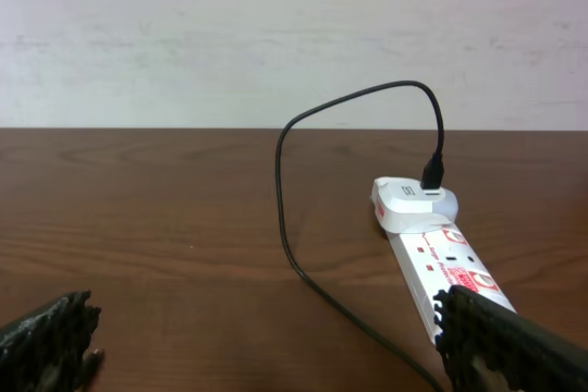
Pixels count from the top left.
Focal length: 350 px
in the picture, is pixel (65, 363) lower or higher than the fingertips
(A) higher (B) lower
(B) lower
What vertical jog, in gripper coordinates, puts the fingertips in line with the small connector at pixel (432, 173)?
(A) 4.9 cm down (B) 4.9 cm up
(A) 4.9 cm down
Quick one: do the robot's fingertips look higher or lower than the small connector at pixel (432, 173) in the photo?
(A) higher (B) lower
(B) lower
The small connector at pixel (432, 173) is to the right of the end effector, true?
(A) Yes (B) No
(A) Yes
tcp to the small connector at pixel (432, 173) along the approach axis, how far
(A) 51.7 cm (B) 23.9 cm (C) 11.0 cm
(B) 23.9 cm
